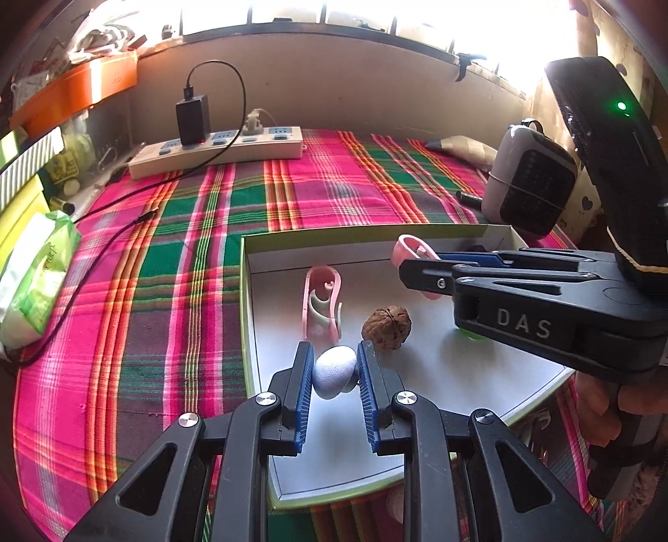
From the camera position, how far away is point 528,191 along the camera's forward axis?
0.700ft

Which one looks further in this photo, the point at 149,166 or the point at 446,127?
the point at 446,127

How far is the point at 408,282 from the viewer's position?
151 mm

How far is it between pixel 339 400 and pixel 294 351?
0.04 meters

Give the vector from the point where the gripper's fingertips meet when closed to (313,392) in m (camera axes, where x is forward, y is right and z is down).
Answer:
(-0.002, -0.010, 0.023)

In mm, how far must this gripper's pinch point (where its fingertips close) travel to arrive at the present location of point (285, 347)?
31

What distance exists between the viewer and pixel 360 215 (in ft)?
0.77

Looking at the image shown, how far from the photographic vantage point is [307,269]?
0.18 meters

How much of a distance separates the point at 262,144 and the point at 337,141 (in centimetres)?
14.0

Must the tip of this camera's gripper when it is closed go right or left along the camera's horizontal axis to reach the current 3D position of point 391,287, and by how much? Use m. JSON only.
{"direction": "right", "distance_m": 0.042}

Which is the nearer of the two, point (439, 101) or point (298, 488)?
point (298, 488)

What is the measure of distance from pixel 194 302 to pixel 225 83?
44.6 centimetres

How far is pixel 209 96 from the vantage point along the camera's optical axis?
35.1cm

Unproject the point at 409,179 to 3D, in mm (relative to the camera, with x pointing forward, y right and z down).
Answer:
(310, 100, -138)

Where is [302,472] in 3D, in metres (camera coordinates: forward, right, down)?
(0.101, -0.015, 0.093)

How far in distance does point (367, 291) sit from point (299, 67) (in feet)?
1.50

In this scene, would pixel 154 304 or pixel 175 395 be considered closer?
pixel 175 395

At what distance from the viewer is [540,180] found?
0.20 meters

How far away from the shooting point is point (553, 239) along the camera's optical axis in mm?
292

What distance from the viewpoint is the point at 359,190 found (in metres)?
0.26

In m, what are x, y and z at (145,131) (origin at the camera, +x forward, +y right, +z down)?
(0.348, -0.381, -0.309)

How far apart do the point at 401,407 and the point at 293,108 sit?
52.1 cm

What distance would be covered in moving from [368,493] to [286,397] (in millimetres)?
51

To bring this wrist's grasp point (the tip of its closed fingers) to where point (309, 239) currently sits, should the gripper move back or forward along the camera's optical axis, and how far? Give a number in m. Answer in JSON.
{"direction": "forward", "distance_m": 0.034}

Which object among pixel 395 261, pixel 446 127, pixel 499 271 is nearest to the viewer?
pixel 499 271

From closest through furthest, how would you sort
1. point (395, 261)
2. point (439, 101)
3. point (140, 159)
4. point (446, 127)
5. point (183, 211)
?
point (395, 261) → point (183, 211) → point (140, 159) → point (439, 101) → point (446, 127)

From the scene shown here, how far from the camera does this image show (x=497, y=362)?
0.15 m
